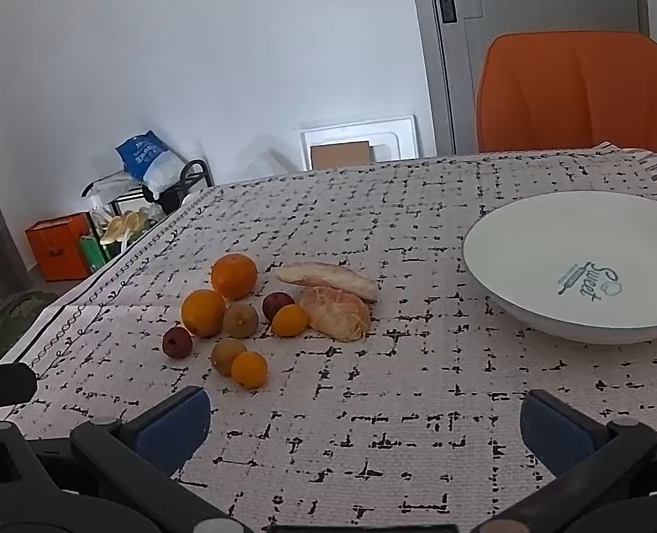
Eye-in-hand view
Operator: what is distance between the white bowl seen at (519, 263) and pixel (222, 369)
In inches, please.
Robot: 9.5 in
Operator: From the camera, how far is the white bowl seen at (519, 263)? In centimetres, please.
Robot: 36.8 cm
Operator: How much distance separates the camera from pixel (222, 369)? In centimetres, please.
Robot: 33.0 cm
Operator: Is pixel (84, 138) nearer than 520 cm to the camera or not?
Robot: yes
